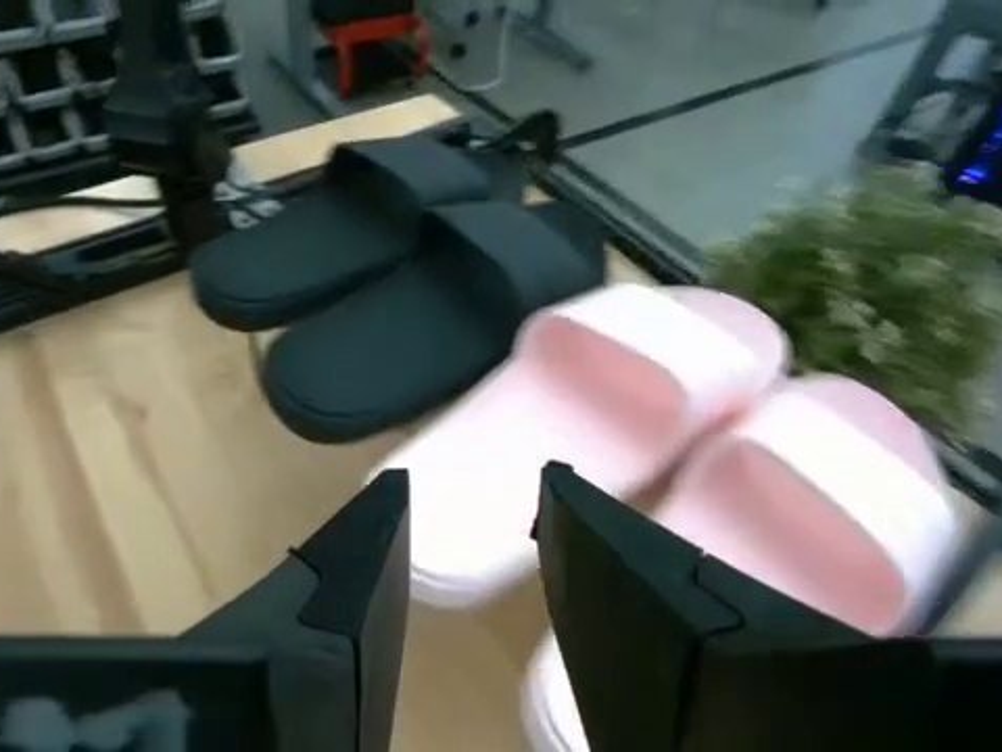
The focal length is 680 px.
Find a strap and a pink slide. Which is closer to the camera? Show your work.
Strap: pixel (406, 176), depth ≈ 40.3 cm
Pink slide: pixel (641, 362), depth ≈ 30.5 cm
Compare the depths: 30.5 < 40.3
Closer: pink slide
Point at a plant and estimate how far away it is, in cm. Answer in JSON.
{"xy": [869, 264], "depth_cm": 38.4}
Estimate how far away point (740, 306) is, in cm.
37.2
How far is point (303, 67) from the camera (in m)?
2.589
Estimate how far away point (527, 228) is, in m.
0.389
